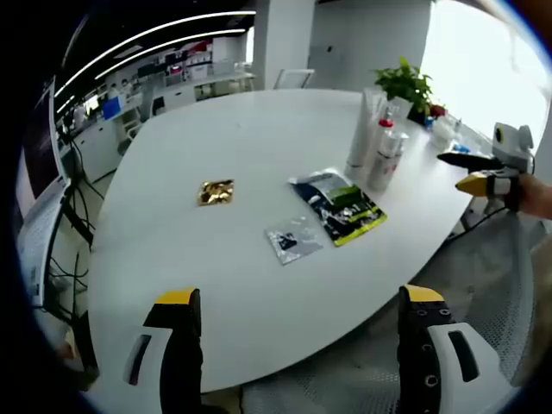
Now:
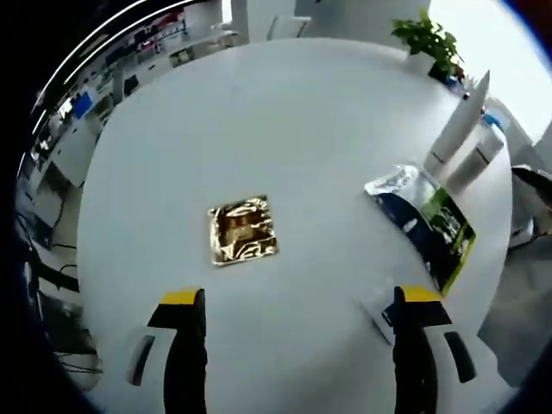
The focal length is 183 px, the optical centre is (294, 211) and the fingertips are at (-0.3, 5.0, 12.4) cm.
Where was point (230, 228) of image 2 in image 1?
[210, 191]
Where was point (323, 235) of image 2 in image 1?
[257, 199]
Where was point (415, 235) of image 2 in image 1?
[317, 206]
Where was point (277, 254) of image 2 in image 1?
[230, 204]
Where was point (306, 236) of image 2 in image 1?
[247, 198]
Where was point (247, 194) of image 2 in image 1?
[224, 178]
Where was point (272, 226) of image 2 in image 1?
[232, 192]
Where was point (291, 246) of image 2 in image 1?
[238, 202]
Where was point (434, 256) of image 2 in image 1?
[331, 219]
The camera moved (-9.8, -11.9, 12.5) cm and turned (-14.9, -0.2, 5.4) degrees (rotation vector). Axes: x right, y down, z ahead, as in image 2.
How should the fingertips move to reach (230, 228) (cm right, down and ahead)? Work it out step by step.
In image 1: (210, 191)
Lens distortion: small
Corrected for the turn = (210, 191) rotated by (14.9, 0.2, -5.4) degrees = (202, 149)
Shift in y = 149 − 228 = -79 px
Pixels from centre = 149 − 211 = -62 px
Depth = (focal length × move down − pixels from centre × move ahead) / shift = (183 × (-11.9) − (-62) × 12.5) / (-79) = (-2177.7 − (-775)) / (-79) = -1402.7 / (-79) = 17.8 cm
Right of the camera ≈ -6.5 cm
Down from the camera ≈ 1.7 cm
From the fingertips = (right, down, depth) − fingertips = (-6.5, 1.7, 17.8) − (-0.3, 5.0, 12.4) = (-6.2, -3.3, 5.4) cm
Between the fingers? no
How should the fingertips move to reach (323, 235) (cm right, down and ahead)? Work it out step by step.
In image 1: (257, 199)
Lens distortion: small
Corrected for the turn = (257, 199) rotated by (14.9, 0.2, -5.4) degrees = (252, 153)
Shift in y = 153 − 235 = -82 px
Pixels from centre = 153 − 211 = -58 px
Depth = (focal length × move down − pixels from centre × move ahead) / shift = (183 × (-11.9) − (-58) × 12.5) / (-82) = (-2177.7 − (-725)) / (-82) = -1452.7 / (-82) = 17.7 cm
Right of the camera = (x − centre x) × depth / focal length = (323 − 294) × 17.7 / 183 = 2.8 cm
Down from the camera = (y − centre y) × depth / focal length = (235 − 211) × 17.7 / 183 = 2.3 cm
From the fingertips = (right, down, depth) − fingertips = (2.8, 2.3, 17.7) − (-0.3, 5.0, 12.4) = (3.1, -2.7, 5.3) cm
Between the fingers? no
